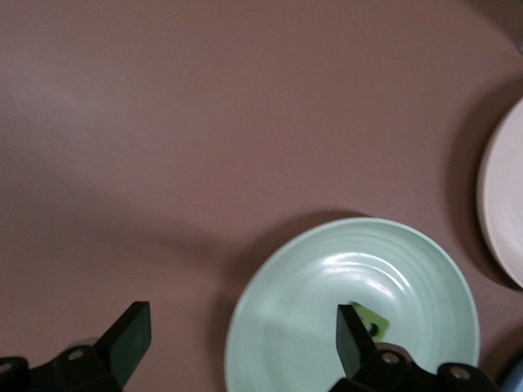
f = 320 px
In the wrist view, the vertical jog that puts the tool tip in line with the green plate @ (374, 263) is 3 millimeters up.
Seen from the wrist camera, the green plate is offset from the fingertips by 99 millimeters to the right.
From the viewpoint of this photo, the green plate is 253 millimeters away.
